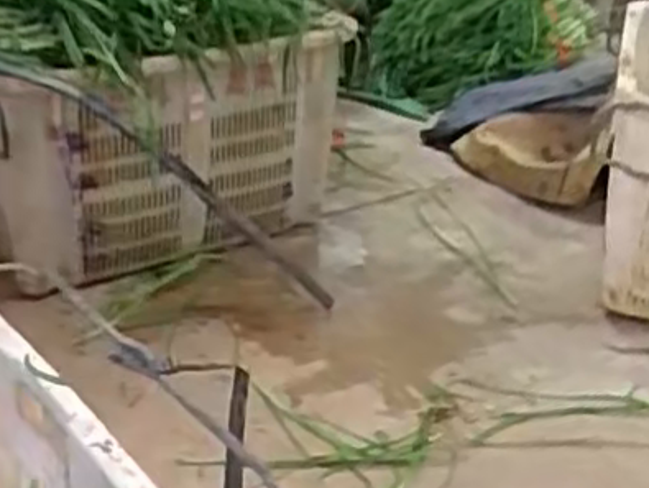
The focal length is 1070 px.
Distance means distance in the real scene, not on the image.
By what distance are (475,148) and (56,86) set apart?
0.940 m

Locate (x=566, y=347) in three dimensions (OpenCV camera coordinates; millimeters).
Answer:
(359, 157, 1622)

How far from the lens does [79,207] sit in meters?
1.734

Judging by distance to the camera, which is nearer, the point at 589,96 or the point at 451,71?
the point at 589,96

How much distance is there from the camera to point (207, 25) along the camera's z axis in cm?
164.9

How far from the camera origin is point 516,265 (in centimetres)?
184.7

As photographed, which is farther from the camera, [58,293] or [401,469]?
[58,293]

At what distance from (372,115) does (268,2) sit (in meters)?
0.853

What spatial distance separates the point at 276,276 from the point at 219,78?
12.91 inches

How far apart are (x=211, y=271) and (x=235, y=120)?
0.252 meters

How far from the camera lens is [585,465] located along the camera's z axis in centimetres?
135.9

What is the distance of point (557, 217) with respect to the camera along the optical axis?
2.035 meters

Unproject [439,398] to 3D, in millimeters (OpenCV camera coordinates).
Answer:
(160, 216, 1494)

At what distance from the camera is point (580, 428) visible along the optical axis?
4.725 feet

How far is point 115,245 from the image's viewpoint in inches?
70.12

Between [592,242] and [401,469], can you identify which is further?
[592,242]

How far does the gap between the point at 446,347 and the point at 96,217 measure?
598 millimetres

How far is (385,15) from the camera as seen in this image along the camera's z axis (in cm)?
262.8

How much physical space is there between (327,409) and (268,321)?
0.272 metres

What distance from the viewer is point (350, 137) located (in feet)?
7.684

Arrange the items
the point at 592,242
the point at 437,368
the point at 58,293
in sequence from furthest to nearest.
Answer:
the point at 592,242 > the point at 58,293 > the point at 437,368

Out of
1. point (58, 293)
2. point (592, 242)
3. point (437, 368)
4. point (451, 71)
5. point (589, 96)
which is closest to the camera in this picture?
point (437, 368)

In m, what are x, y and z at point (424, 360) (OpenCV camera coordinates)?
(0.146, 0.172, 1.577)
